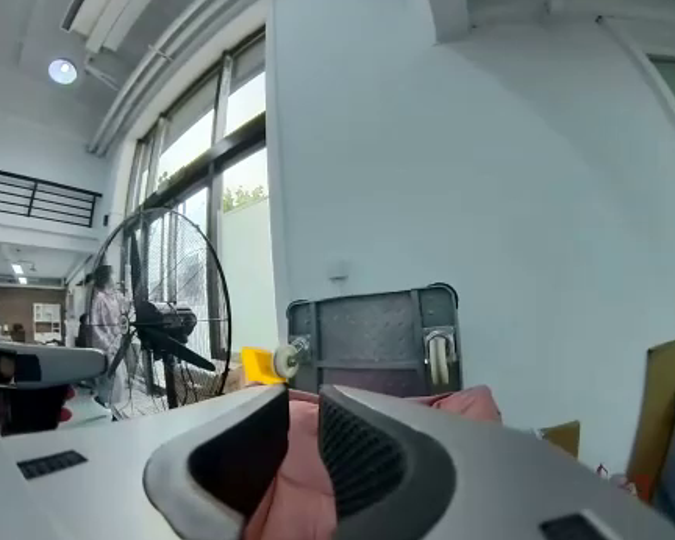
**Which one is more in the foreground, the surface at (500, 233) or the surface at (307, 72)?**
the surface at (500, 233)

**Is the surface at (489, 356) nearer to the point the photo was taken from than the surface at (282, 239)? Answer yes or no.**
yes

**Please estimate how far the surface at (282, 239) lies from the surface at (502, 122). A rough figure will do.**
126 centimeters

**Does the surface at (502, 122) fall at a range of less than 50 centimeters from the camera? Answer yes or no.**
no

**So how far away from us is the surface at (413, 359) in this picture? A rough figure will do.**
77 centimeters

